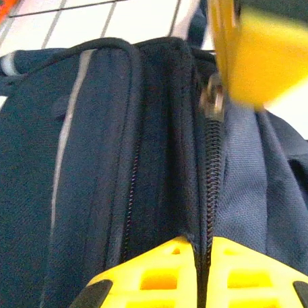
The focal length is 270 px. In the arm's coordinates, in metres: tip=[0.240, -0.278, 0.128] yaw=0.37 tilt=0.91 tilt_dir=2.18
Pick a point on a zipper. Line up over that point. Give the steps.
Zipper: at (212, 162)
Where the gripper would land: (244, 264)
Gap right in the image ≈ 0.007 m (measured parallel to the ground, though from here the point appears left of the landing spot)
Gap up in the image ≈ 0.030 m
Image right, in the arm's axes = (cos(yaw), sin(yaw)) = (cos(0.37), sin(0.37)) = (0.932, 0.362)
Image up, in the arm's axes = (-sin(yaw), cos(yaw)) = (-0.362, 0.932)
Move = gap right · image right + gap up · image up = 0.007 · (0.932, 0.362) + 0.030 · (-0.362, 0.932) = (-0.004, 0.030) m
Goal = tip + move = (0.240, -0.278) + (-0.004, 0.030) = (0.236, -0.248) m
Length of the move = √((-0.004)² + 0.030²) = 0.030 m
Lined up before the move (within 0.02 m)? 0.030 ≥ 0.02, so no
